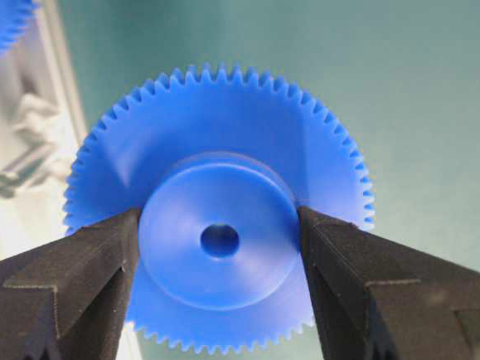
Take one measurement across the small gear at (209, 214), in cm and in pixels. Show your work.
Actual size ≈ 9.6 cm
Opposite edges: (140, 329), (288, 84)
Apparent size = sqrt((288 - 140)^2 + (329 - 84)^2) = 286 px
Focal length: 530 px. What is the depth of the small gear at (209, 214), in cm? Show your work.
Depth = focal length * actual size / apparent size = 530 * 9.6 / 286 = 17.8 cm
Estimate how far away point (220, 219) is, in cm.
15.7
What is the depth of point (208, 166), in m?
0.150
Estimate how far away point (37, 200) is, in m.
0.282
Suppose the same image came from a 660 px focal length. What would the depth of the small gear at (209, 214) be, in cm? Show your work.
Depth = focal length * actual size / apparent size = 660 * 9.6 / 286 = 22.2 cm
